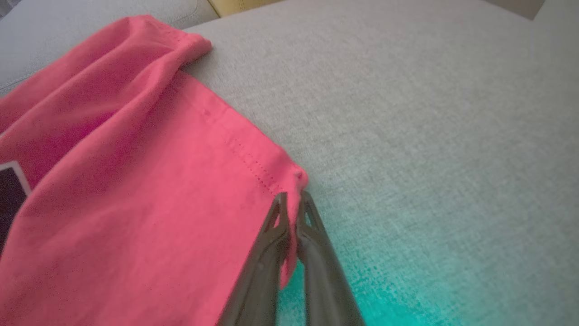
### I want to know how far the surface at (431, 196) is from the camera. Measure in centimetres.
Estimated at 10.4 cm.

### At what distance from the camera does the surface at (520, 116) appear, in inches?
It's about 5.0 in away.

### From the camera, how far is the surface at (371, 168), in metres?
It's roughly 0.114 m from the lens.

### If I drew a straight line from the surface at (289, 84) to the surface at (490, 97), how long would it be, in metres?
They're about 0.129 m apart.

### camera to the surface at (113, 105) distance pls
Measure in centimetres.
It's 13.2 cm away.

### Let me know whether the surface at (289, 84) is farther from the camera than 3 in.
yes

